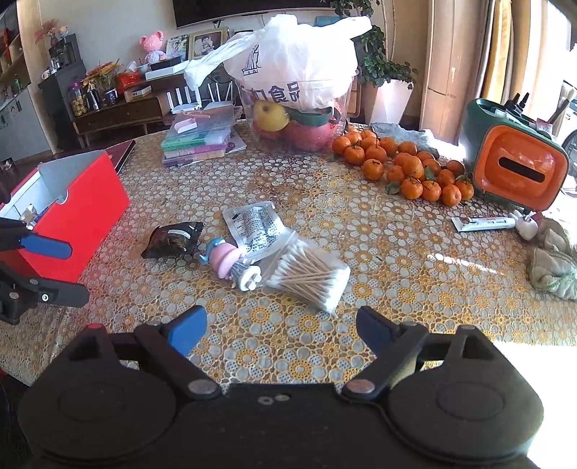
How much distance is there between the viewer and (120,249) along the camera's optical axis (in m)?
0.338

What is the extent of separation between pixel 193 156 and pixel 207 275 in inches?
11.11

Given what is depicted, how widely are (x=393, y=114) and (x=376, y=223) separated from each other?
139.4cm

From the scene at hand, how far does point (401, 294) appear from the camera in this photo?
0.263m

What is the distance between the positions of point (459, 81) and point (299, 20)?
1.076 metres

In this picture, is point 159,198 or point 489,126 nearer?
point 489,126

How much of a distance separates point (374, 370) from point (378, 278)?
23.1cm

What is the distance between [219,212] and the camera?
37.3 cm

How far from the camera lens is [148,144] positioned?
584mm

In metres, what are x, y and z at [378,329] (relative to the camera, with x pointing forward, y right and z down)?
(0.101, 0.039, 0.034)

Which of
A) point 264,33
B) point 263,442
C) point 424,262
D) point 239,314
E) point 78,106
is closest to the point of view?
point 263,442

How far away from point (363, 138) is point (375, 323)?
0.433 metres

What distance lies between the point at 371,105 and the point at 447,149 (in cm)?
109.9

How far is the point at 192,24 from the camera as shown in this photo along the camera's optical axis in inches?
53.52

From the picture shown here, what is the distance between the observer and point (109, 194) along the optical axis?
0.354 metres

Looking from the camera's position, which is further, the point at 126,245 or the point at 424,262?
the point at 126,245

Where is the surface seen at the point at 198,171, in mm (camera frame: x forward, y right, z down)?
(457, -153, -136)

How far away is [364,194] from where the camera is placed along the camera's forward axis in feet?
1.247

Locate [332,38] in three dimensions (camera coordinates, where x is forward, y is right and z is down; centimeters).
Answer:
(33.0, 7.8, -33.2)

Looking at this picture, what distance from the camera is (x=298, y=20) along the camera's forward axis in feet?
4.272

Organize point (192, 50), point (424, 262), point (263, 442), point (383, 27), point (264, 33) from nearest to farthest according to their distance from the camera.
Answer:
point (263, 442) → point (424, 262) → point (264, 33) → point (383, 27) → point (192, 50)

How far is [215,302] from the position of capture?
0.897 feet

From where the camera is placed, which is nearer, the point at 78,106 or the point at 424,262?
the point at 424,262
